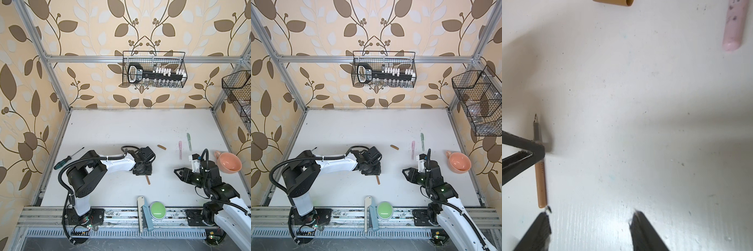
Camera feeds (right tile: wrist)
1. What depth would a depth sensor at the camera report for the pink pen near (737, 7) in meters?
0.143 meters.
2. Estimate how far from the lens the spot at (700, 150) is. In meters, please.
0.153 meters.
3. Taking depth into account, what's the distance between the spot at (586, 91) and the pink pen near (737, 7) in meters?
0.148 meters.
